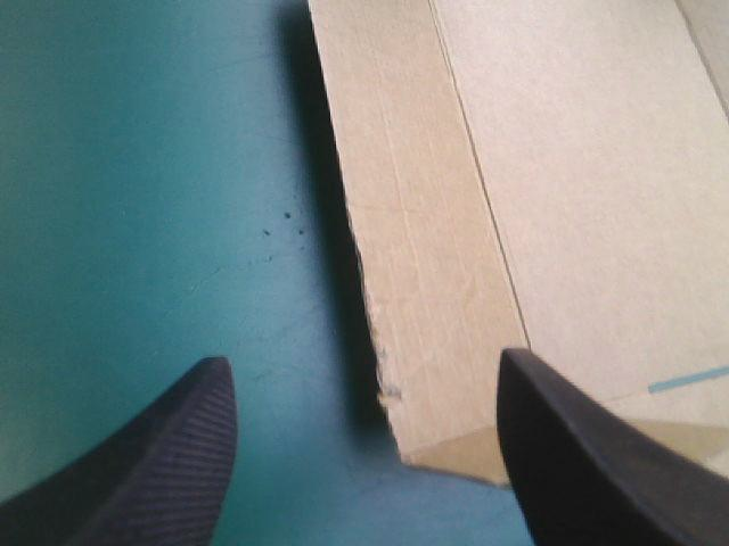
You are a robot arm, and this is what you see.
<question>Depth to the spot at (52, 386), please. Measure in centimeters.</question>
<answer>About 22.7 centimeters.</answer>
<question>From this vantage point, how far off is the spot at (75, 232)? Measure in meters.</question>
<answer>About 0.246 meters.</answer>
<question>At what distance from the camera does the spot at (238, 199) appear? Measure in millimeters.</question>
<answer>About 267 millimeters.</answer>
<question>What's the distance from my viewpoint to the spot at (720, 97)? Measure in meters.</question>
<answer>About 0.357 meters.</answer>
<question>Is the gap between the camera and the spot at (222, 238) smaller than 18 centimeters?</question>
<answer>No.</answer>
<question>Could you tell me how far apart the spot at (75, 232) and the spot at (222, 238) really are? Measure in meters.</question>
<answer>About 0.061 meters.</answer>
